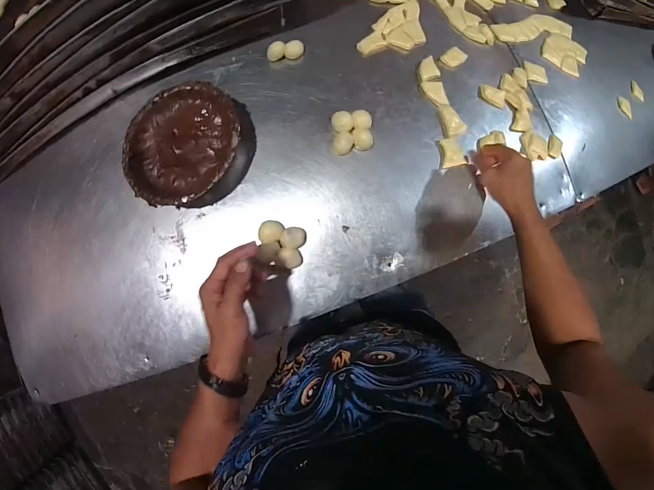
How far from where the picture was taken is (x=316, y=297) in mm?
479

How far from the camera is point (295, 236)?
1.506 ft

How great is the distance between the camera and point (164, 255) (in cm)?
47.2

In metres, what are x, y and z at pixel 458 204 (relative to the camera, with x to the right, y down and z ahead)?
(0.200, -0.062, 0.487)

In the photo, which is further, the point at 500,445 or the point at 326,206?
the point at 326,206

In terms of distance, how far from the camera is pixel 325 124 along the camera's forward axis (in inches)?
19.33

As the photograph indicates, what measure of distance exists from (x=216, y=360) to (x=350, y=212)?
0.910 feet

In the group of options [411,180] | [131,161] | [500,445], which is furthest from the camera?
[411,180]

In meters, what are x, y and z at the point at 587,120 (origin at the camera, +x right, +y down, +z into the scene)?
(0.525, -0.262, 0.502)

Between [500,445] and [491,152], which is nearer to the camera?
[500,445]

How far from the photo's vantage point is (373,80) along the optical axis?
1.622 ft

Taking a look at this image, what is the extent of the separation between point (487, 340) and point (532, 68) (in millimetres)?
1114

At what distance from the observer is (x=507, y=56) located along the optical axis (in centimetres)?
49.9

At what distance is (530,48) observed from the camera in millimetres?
502

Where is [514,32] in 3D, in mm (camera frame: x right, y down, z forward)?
(359, -436, 502)

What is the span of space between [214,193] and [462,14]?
55.3 centimetres

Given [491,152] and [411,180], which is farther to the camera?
[411,180]

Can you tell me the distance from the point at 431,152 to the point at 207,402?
462mm

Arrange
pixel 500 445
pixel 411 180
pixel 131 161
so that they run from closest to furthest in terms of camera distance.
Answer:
pixel 500 445, pixel 131 161, pixel 411 180

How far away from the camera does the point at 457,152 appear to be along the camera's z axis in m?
0.48

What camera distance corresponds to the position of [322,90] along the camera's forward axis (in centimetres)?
49.4

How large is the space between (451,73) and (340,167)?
0.842 feet

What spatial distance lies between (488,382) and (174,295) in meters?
0.44
